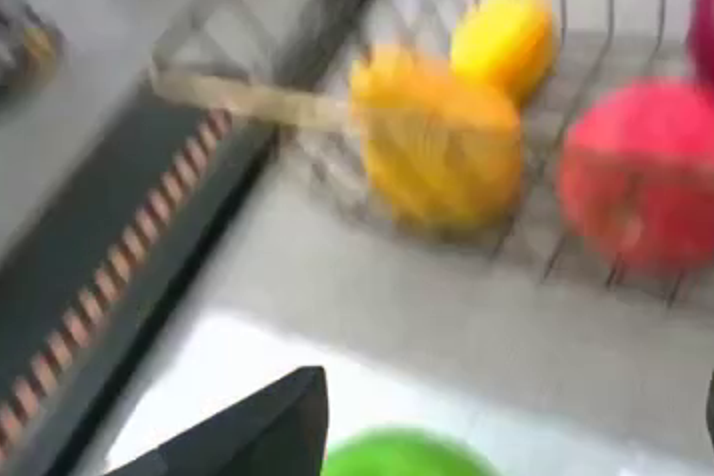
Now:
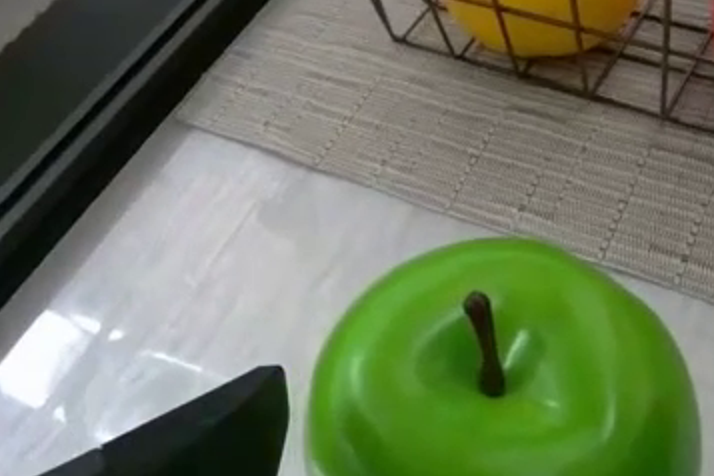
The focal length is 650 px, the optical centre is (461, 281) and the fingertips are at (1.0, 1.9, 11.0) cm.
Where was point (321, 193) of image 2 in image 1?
[300, 349]
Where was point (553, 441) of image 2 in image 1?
out of view
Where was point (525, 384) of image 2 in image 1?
out of view
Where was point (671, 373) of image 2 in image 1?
out of view
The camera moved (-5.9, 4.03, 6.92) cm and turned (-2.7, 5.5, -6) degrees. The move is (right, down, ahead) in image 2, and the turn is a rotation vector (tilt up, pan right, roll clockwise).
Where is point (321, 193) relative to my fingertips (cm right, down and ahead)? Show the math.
Match in image 1: (300, 349)
Lens distortion: small
With the camera's turn undone = (300, 349) rotated by (2.7, -5.5, 6) degrees = (228, 299)
Shift in y = 299 − 193 = 106 px
Pixels from centre = 299 − 281 = 18 px
Depth = (focal length × move down − pixels from centre × move ahead) / shift = (650 × 4.03 − 18 × 6.92) / 106 = (2619.5 − 124.56) / 106 = 2494.94 / 106 = 23.5 cm
Right of the camera = (x − centre x) × depth / focal length = (321 − 461) × 23.5 / 650 = -5.1 cm
Down from the camera = (y − centre y) × depth / focal length = (193 − 281) × 23.5 / 650 = -3.2 cm
Offset = (right, down, depth) − fingertips = (-5.1, -3.2, 23.5) − (1.0, 1.9, 11.0) = (-6.1, -5.1, 12.5) cm
Between the fingers? no
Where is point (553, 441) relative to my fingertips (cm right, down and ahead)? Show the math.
Match in image 1: out of view, so can't triangulate
Depth by eye ≈ 10.2 cm
Right of the camera = (x − centre x) × depth / focal length = (553 − 461) × 10.2 / 650 = 1.4 cm
Down from the camera = (y − centre y) × depth / focal length = (441 − 281) × 10.2 / 650 = 2.5 cm
Offset = (right, down, depth) − fingertips = (1.4, 2.5, 10.2) − (1.0, 1.9, 11.0) = (0.4, 0.6, -0.8) cm
Between the fingers? yes
